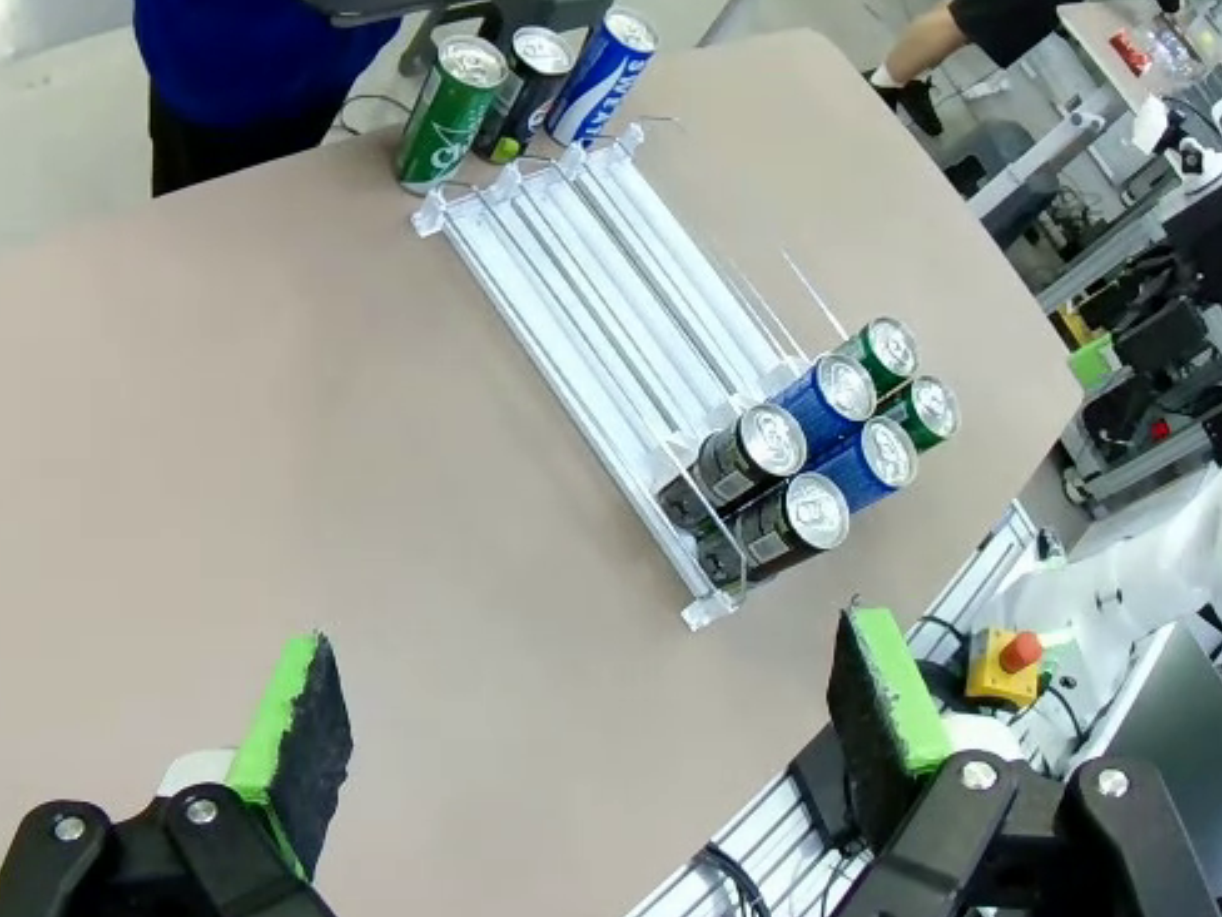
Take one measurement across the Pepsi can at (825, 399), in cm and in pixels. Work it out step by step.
Real size ≈ 5.2 cm
Opposite edges: (805, 373), (852, 432)
Apparent size = sqrt((852 - 805)^2 + (432 - 373)^2) = 75 px
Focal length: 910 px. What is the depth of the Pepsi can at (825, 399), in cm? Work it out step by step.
Distance from the camera = focal length * real size / apparent size = 910 * 5.2 / 75 = 63.1 cm
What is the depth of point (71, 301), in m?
0.56
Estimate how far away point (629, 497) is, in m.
0.66
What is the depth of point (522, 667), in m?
0.57
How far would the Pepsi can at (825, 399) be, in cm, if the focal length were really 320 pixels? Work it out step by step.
Distance from the camera = focal length * real size / apparent size = 320 * 5.2 / 75 = 22.2 cm
